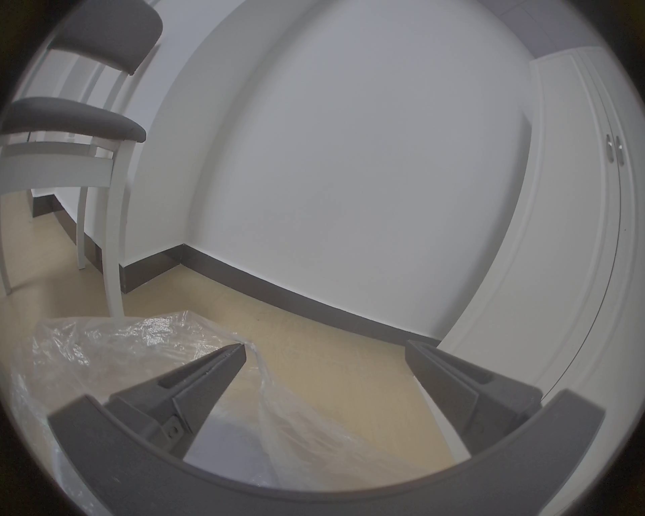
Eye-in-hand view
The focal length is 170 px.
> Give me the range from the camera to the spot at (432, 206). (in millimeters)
603 mm
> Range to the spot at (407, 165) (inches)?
21.8 in
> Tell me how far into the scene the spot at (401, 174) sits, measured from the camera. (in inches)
22.2 in
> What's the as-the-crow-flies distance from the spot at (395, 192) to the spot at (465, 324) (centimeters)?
53.6 cm
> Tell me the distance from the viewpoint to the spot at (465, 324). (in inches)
18.9 in
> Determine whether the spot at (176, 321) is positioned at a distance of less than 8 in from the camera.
no
